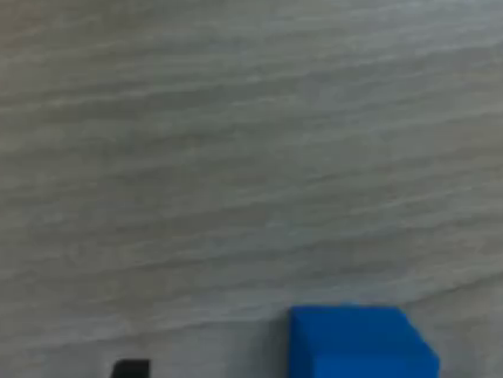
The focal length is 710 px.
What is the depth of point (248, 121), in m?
0.16
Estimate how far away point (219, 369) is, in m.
0.17
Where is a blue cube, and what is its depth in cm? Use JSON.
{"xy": [356, 355], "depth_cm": 14.2}
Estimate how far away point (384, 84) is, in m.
0.16
